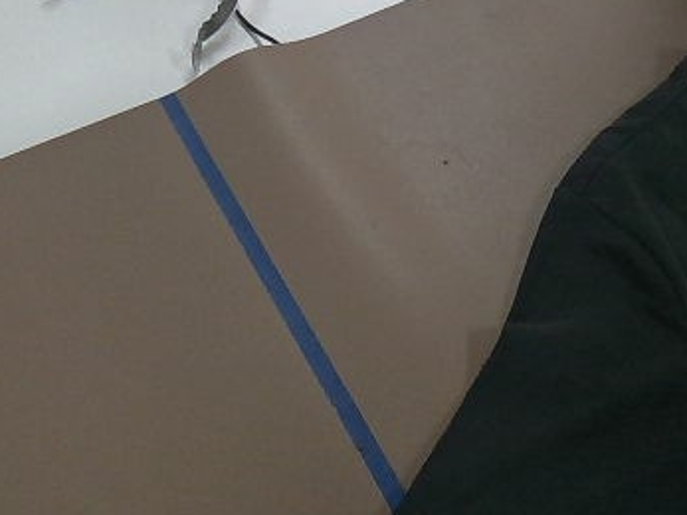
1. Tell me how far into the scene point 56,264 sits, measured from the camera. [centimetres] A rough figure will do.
48 cm.
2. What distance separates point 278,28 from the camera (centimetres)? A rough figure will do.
70 cm.
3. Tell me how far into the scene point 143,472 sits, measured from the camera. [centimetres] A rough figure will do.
43 cm.
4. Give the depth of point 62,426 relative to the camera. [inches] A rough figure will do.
17 in.
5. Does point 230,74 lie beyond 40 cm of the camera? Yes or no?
Yes.
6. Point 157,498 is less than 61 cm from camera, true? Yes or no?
Yes.
